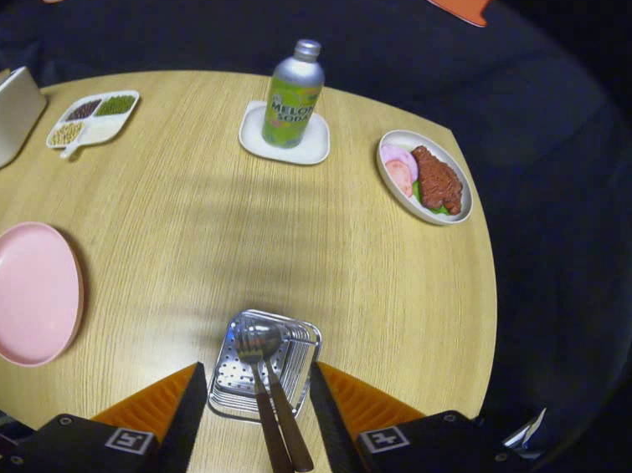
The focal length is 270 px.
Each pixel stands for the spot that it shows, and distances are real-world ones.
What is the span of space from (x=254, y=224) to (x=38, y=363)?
33.8 centimetres

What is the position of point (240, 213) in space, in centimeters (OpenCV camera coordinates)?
(-9.3, -3.4, 33.5)

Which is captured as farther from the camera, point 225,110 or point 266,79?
point 266,79

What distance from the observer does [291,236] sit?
341 millimetres

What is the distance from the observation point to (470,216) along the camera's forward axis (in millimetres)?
463

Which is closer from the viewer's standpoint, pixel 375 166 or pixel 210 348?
pixel 210 348

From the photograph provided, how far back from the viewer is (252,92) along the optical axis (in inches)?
17.54

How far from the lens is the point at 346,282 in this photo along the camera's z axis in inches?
13.17

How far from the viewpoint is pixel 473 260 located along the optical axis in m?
0.420

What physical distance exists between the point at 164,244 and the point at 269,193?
0.510 ft

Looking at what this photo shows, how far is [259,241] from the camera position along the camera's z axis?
0.327 metres

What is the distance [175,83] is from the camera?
1.353 feet

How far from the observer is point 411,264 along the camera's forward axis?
37.3 cm

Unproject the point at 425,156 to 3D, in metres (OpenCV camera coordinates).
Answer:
(0.199, -0.162, 0.442)

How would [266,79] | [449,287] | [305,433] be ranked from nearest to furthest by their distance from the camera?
[305,433]
[449,287]
[266,79]

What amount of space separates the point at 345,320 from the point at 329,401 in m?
0.219

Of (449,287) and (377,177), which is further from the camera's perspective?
(377,177)

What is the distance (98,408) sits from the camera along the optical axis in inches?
6.74

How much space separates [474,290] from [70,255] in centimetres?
57.2

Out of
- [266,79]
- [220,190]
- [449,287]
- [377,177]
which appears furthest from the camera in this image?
[266,79]

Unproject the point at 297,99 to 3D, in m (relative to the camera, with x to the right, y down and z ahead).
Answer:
(-0.013, -0.189, 0.291)

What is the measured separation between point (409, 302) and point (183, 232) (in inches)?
12.18

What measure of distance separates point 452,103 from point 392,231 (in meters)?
0.477
